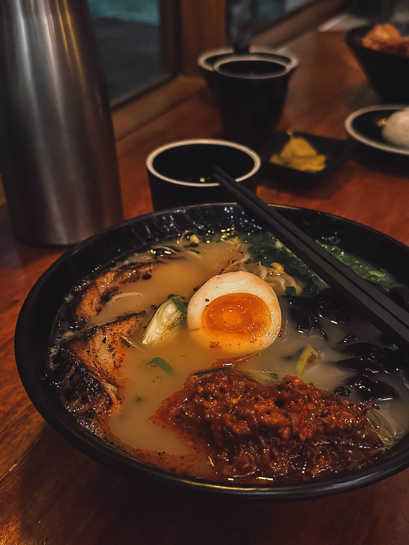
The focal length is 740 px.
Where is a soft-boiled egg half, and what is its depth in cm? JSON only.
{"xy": [234, 313], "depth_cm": 39.2}
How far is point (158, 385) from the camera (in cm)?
35.1
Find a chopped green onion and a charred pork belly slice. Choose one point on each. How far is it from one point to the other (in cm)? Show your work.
Chopped green onion: pixel (165, 319), depth: about 38.1 cm
Charred pork belly slice: pixel (93, 369), depth: about 34.9 cm
Offset across the image: about 3.9 cm
Depth offset = 38.1 - 34.9 = 3.2 cm
Distance = sqrt(offset across the image^2 + depth offset^2) = sqrt(3.9^2 + 3.2^2) = 5.0 cm
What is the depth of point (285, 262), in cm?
42.7
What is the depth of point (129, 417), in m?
0.336
